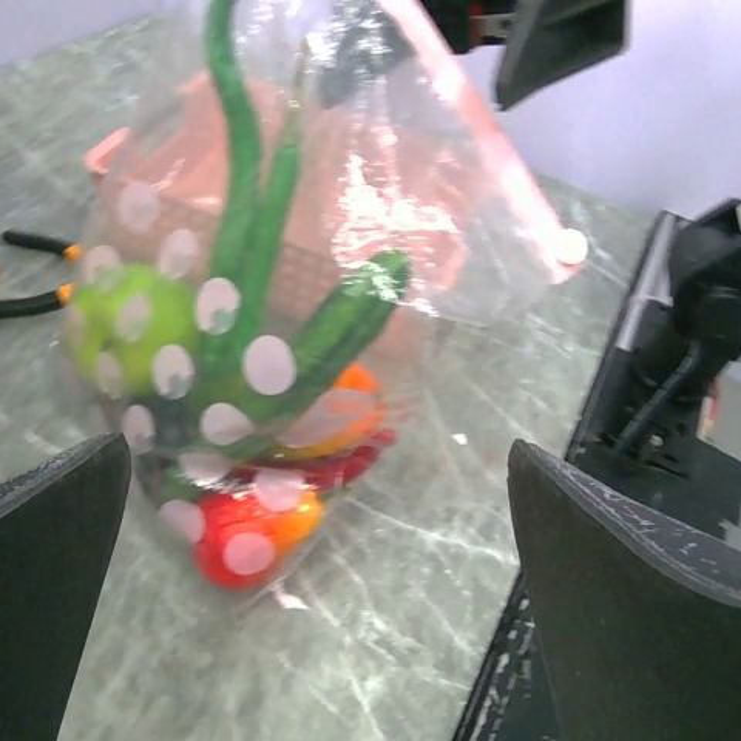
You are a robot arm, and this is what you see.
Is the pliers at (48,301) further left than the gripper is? yes
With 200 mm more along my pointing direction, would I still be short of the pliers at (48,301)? yes
